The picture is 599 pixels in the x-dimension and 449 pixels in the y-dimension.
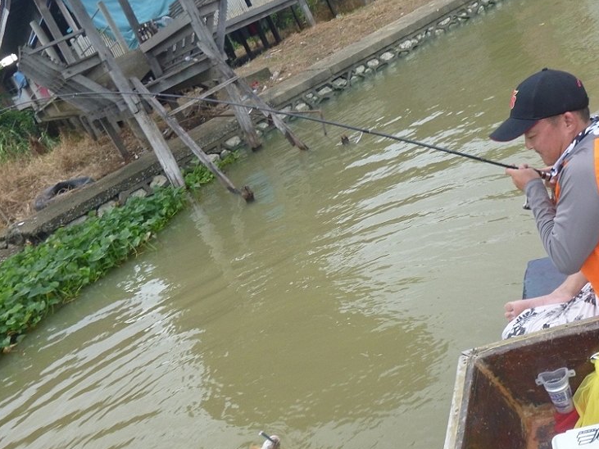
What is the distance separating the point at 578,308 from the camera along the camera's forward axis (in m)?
2.81

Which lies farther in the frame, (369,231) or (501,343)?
(369,231)

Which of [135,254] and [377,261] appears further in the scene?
[135,254]

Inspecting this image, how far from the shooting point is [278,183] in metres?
9.67

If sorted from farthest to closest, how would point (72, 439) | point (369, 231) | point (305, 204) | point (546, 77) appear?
point (305, 204) > point (369, 231) > point (72, 439) > point (546, 77)

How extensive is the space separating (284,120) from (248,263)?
257 inches

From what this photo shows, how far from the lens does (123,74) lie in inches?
396

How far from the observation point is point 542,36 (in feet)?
35.1

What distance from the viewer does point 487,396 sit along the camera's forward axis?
8.45 ft

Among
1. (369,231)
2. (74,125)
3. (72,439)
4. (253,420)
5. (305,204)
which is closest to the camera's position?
(253,420)

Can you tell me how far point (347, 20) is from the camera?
18436mm

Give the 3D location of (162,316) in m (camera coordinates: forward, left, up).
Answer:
(6.95, 1.45, -0.98)

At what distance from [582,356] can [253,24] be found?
20843 mm

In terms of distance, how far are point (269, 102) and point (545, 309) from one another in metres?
10.5

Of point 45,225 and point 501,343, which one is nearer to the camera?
point 501,343

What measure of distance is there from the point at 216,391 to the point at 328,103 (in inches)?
363

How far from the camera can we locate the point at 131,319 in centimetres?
725

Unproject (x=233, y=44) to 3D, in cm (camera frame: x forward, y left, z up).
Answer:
(2323, 233, 644)

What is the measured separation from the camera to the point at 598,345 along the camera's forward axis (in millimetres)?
2519

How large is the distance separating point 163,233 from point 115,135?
5085 mm

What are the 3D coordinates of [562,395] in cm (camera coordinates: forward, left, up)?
(257, -107, -70)

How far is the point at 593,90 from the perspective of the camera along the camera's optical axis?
720 centimetres

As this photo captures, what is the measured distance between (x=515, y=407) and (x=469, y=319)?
6.00ft
